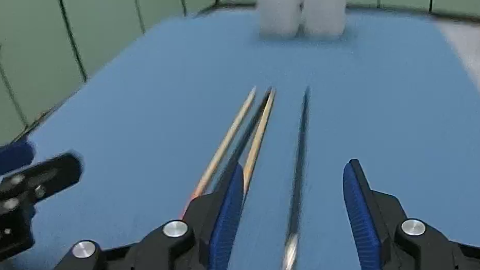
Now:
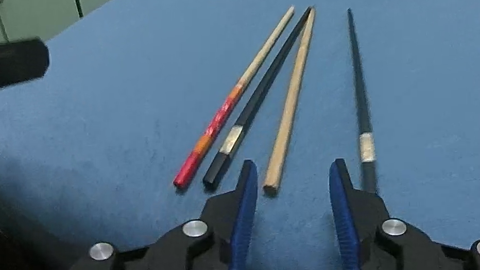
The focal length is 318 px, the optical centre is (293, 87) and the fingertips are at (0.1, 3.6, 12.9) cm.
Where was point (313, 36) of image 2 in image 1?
[268, 128]
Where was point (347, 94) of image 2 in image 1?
[287, 194]
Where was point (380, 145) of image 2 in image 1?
[303, 246]
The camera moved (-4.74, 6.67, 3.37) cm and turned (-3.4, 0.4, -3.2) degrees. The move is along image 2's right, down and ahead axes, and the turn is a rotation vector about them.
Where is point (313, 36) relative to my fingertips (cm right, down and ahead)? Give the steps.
Match in image 1: (268, 128)
Lens distortion: small
With the camera's turn undone = (268, 128) rotated by (3.4, -0.4, 3.2) degrees = (264, 107)
Disparity in y = 107 - 36 = 71 px
Pixels from centre = 107 - 87 = 20 px
Depth = (focal length * move down - pixels from centre * move ahead) / disparity = (318 * 6.67 - 20 * 3.37) / 71 = (2121.06 - 67.4) / 71 = 2053.66 / 71 = 28.9 cm
Right of the camera = (x - centre x) * depth / focal length = (313 - 293) * 28.9 / 318 = 1.8 cm
Down from the camera = (y - centre y) * depth / focal length = (36 - 87) * 28.9 / 318 = -4.6 cm
Offset = (right, down, depth) - fingertips = (1.8, -4.6, 28.9) - (0.1, 3.6, 12.9) = (1.7, -8.2, 16.0) cm
If I closed now, would that point be between the fingertips? no
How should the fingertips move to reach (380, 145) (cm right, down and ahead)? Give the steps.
Match in image 1: (303, 246)
Lens distortion: large, but it has little effect on this depth
With the camera's turn undone = (303, 246) rotated by (3.4, -0.4, 3.2) degrees = (292, 223)
Disparity in x = 292 - 380 = -88 px
Pixels from centre = 292 - 293 = -1 px
Depth = (focal length * move right - pixels from centre * move ahead) / disparity = (318 * (-4.74) - (-1) * 3.37) / (-88) = (-1507.32 - (-3.37)) / (-88) = -1503.95 / (-88) = 17.1 cm
Right of the camera ~ 4.9 cm
Down from the camera ~ 3.2 cm
Offset = (right, down, depth) - fingertips = (4.9, 3.2, 17.1) - (0.1, 3.6, 12.9) = (4.8, -0.4, 4.2) cm
If I closed now, would that point be between the fingertips? no
